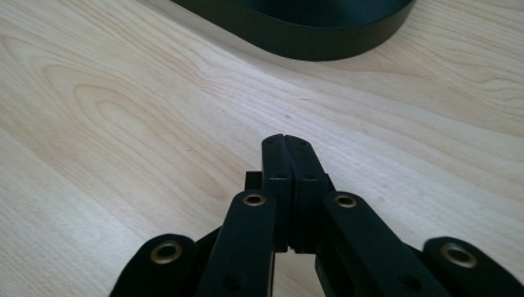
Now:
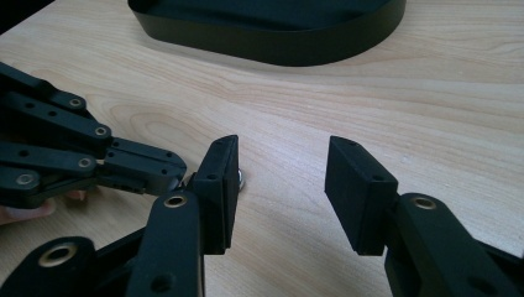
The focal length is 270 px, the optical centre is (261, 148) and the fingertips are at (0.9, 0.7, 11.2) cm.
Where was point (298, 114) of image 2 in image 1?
[282, 126]
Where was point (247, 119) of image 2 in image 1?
[225, 121]
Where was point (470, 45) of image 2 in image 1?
[465, 72]
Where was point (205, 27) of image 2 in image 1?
out of view
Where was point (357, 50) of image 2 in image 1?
[355, 52]
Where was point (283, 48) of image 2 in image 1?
[274, 37]
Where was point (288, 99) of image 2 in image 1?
[272, 102]
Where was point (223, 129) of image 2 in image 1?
[195, 129]
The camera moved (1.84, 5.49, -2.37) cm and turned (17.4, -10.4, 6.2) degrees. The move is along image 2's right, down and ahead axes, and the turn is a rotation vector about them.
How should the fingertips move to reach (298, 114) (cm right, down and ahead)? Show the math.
Match in image 1: (282, 126)
Lens distortion: small
With the camera's turn undone = (282, 126) rotated by (-17.4, 10.4, -6.2) degrees = (336, 205)
Shift in y = 205 - 114 = 91 px
Pixels from centre = 205 - 148 = 57 px
Depth = (focal length * move down - pixels from centre * move ahead) / shift = (270 * 5.49 - 57 * (-2.37)) / 91 = (1482.3 - (-135.09)) / 91 = 1617.39 / 91 = 17.8 cm
Right of the camera = (x - centre x) * depth / focal length = (298 - 261) * 17.8 / 270 = 2.4 cm
Down from the camera = (y - centre y) * depth / focal length = (114 - 148) * 17.8 / 270 = -2.2 cm
Offset = (right, down, depth) - fingertips = (2.4, -2.2, 17.8) - (0.9, 0.7, 11.2) = (1.5, -2.9, 6.6) cm
Would closing now pinch that exact spot? no
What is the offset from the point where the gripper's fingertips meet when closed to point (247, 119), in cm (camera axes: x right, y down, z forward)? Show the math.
Match in image 1: (225, 121)
Lens distortion: small
With the camera's turn undone = (225, 121) rotated by (-17.4, 10.4, -6.2) degrees = (276, 205)
Shift in y = 205 - 119 = 86 px
Pixels from centre = 205 - 148 = 57 px
Depth = (focal length * move down - pixels from centre * move ahead) / shift = (270 * 5.49 - 57 * (-2.37)) / 86 = (1482.3 - (-135.09)) / 86 = 1617.39 / 86 = 18.8 cm
Right of the camera = (x - centre x) * depth / focal length = (247 - 261) * 18.8 / 270 = -1.0 cm
Down from the camera = (y - centre y) * depth / focal length = (119 - 148) * 18.8 / 270 = -2.0 cm
Offset = (right, down, depth) - fingertips = (-1.0, -2.0, 18.8) - (0.9, 0.7, 11.2) = (-1.9, -2.7, 7.6) cm
Would closing now pinch that exact spot? no
